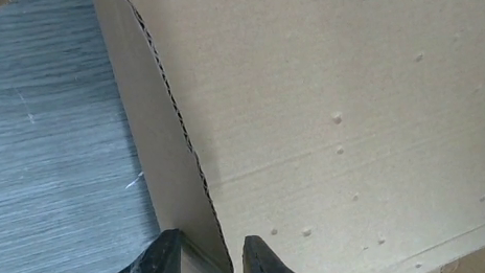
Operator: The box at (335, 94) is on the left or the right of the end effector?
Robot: Right.
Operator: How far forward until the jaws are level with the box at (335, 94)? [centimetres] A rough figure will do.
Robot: 6 cm.
